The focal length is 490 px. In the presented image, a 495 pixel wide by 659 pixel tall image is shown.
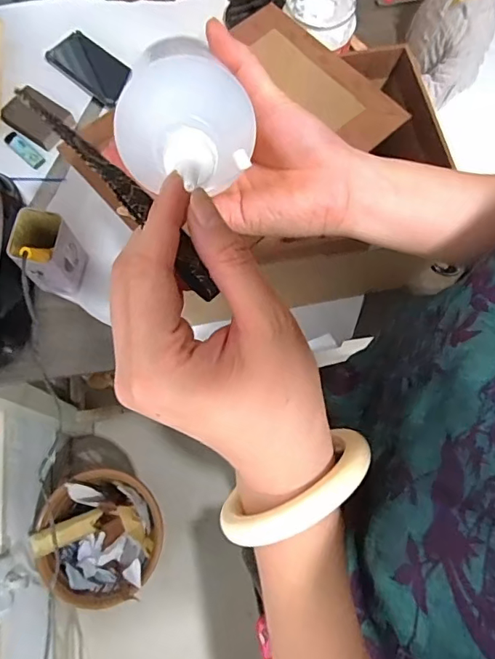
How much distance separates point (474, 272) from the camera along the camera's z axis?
26.0 centimetres

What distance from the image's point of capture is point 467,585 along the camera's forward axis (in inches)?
7.01

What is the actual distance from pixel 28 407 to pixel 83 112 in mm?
546

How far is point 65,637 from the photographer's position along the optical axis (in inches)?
46.62

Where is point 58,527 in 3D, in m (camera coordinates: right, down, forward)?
(-0.395, 0.413, 1.049)

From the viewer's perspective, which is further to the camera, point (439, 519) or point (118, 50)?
point (118, 50)

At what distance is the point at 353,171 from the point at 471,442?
173 millimetres

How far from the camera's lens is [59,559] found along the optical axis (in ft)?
3.39

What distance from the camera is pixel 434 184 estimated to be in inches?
12.41

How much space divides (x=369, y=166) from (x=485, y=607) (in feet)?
0.78

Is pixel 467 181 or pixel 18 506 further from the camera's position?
pixel 18 506

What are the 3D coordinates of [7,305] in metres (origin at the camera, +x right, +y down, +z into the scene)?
(-0.331, -0.035, 0.681)

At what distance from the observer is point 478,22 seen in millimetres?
716

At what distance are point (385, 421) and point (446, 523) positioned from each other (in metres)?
0.09

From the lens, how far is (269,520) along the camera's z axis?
214 millimetres

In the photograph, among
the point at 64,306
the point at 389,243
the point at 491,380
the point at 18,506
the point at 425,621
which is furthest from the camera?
the point at 18,506

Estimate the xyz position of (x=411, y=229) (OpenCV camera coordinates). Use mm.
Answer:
(103, -63, 311)

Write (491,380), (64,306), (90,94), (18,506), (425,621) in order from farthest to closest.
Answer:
(18,506) → (90,94) → (64,306) → (491,380) → (425,621)

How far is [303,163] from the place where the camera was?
29.8 cm

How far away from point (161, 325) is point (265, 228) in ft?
0.48

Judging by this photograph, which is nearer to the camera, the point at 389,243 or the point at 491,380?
the point at 491,380

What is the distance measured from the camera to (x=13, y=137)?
796 millimetres

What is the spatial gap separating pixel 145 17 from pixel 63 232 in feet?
1.62
